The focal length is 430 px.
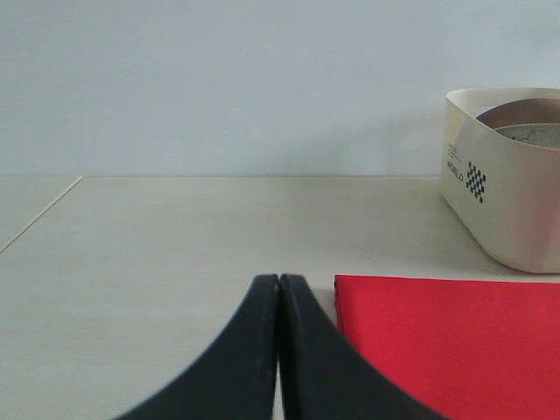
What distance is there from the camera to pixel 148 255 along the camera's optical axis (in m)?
0.491

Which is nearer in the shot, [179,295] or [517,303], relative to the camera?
[517,303]

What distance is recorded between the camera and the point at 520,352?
328mm

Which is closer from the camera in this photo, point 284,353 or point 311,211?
point 284,353

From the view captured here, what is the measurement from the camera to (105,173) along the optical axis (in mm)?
689

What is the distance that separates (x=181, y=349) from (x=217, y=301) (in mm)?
63

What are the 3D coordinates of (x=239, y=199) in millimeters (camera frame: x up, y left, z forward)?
(-13, 55, 607)

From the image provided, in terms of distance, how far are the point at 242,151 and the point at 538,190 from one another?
0.395 m

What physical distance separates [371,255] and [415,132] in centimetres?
23.6

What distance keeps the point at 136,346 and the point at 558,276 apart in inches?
16.22

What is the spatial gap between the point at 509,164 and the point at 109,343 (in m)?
0.397

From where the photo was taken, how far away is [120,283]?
0.449 m

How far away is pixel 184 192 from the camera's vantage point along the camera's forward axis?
63.3 centimetres

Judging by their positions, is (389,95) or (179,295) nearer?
(179,295)

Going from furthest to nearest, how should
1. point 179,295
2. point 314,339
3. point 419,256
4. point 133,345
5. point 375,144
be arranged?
1. point 375,144
2. point 419,256
3. point 179,295
4. point 133,345
5. point 314,339

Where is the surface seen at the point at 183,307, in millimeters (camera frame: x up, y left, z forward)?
(-111, 90, 412)

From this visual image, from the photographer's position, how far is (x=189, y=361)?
1.160 feet

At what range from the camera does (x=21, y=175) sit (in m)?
0.701

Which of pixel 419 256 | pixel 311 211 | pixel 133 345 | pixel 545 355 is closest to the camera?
pixel 545 355

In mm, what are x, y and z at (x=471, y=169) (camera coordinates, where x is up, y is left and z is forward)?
(23, -213, 479)

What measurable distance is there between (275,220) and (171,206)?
14.9cm

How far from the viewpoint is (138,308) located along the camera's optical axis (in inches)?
16.29

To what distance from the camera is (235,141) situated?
0.649 m
